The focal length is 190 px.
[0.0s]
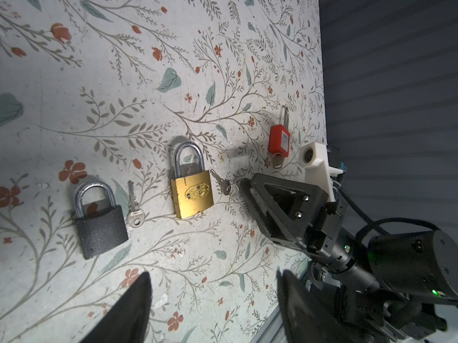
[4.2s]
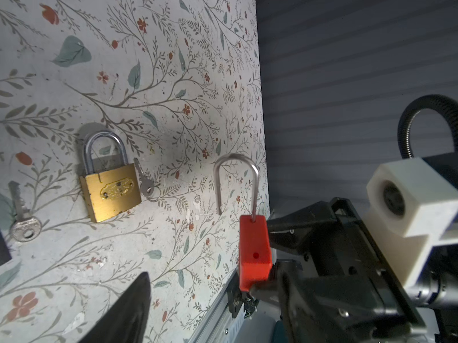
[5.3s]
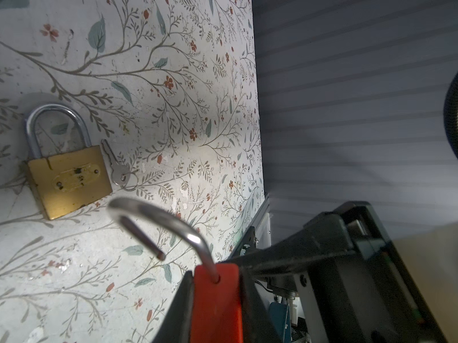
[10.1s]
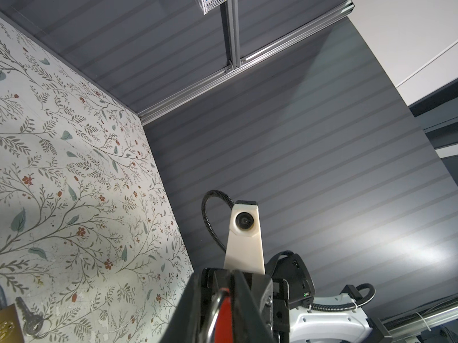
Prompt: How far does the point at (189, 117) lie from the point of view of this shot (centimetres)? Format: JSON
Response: {"answer_cm": 81.8}

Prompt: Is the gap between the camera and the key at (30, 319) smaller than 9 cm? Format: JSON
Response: {"answer": false}

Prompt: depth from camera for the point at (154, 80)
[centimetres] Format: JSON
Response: {"answer_cm": 68.3}

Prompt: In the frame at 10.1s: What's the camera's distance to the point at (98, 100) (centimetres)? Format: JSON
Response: {"answer_cm": 51.9}

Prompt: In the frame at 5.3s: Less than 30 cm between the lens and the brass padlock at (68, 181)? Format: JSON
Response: {"answer": true}

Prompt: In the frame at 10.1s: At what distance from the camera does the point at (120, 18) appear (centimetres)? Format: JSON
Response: {"answer_cm": 45.6}

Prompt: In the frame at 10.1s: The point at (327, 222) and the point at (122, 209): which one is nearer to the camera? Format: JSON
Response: {"answer": "point at (122, 209)"}

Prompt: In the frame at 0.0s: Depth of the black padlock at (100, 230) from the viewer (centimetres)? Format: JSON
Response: {"answer_cm": 13.7}

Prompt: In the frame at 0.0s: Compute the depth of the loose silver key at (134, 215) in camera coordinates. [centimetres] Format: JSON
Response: {"answer_cm": 16.7}

